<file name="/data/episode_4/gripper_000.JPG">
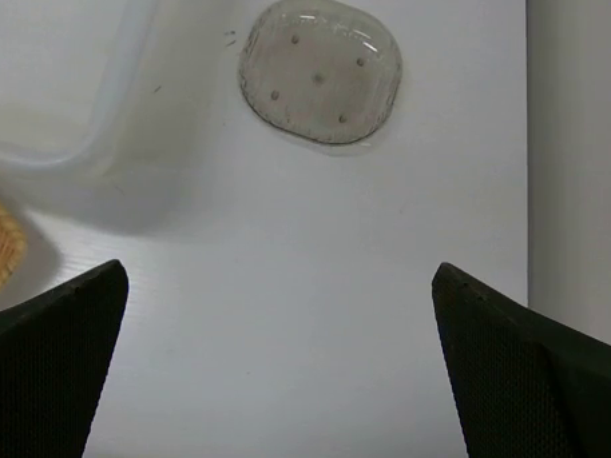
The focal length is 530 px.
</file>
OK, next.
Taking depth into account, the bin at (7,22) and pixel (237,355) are 35.6 centimeters apart.
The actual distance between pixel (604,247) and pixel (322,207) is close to 25.4 centimeters.
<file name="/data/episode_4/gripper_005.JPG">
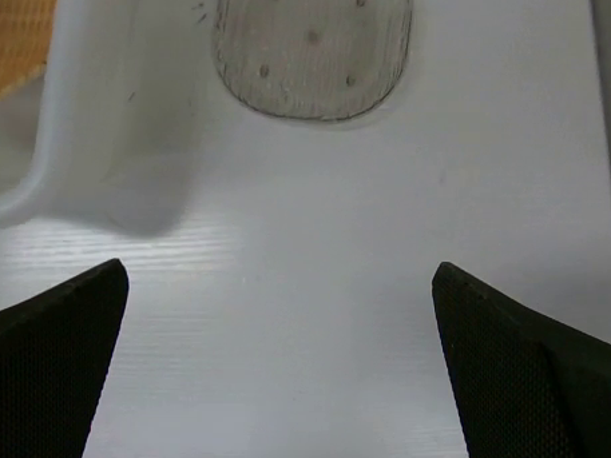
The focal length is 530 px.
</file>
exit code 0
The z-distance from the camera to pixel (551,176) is 37.2 centimeters.
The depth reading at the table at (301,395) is 38.0 centimeters.
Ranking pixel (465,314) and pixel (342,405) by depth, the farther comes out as pixel (342,405).
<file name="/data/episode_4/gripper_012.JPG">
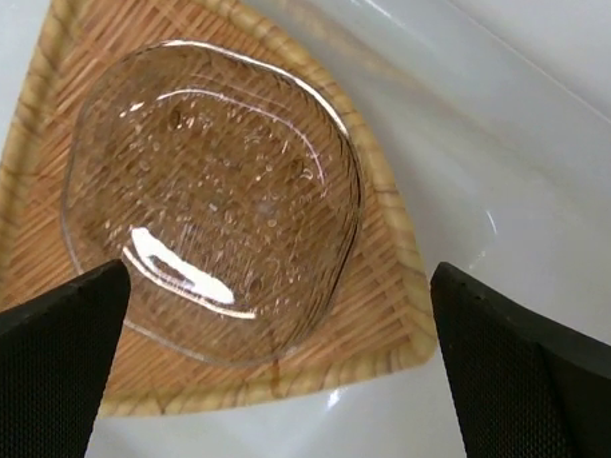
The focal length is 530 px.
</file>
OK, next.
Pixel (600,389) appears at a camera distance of 6.6 centimeters.
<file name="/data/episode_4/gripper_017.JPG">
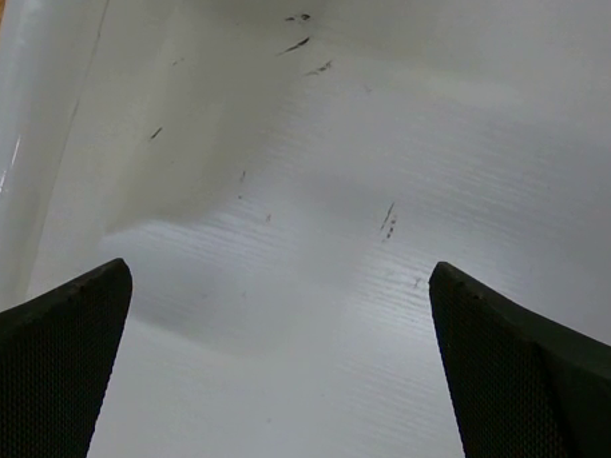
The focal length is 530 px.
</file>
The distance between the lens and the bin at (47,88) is 11.4 centimeters.
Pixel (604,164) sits 21.3 centimeters from the camera.
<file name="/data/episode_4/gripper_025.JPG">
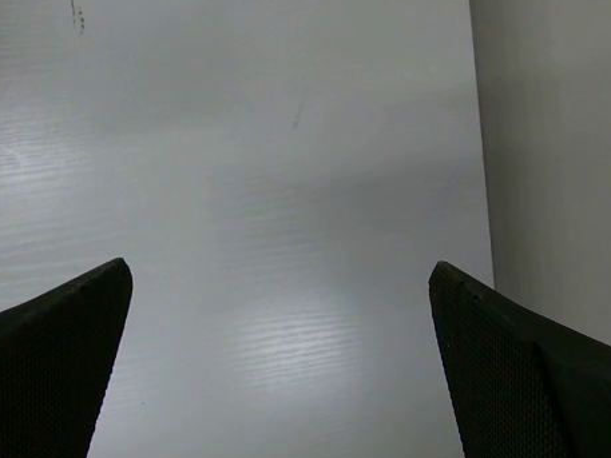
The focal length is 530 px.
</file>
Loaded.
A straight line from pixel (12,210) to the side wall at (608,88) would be 35.0 centimeters long.
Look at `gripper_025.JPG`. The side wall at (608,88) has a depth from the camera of 30.9 centimeters.
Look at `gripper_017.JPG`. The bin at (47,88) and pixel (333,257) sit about 16.3 centimeters from each other.
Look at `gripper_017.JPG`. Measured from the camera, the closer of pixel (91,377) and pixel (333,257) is pixel (91,377).
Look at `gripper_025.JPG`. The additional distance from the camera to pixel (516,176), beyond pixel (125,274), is 20.7 centimeters.
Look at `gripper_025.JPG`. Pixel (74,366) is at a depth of 11.3 centimeters.
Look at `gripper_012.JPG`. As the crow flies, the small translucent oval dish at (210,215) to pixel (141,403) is 9.8 centimeters.
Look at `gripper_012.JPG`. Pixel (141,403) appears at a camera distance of 25.9 centimeters.
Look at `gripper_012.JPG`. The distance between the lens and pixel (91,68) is 24.3 centimeters.
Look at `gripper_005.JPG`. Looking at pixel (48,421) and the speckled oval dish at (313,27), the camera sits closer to pixel (48,421).
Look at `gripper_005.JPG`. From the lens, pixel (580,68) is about 37.2 centimeters away.
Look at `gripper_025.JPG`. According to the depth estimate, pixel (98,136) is 28.7 centimeters from the camera.
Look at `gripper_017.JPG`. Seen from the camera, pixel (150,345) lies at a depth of 29.8 centimeters.
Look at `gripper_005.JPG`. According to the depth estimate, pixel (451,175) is 37.7 centimeters from the camera.
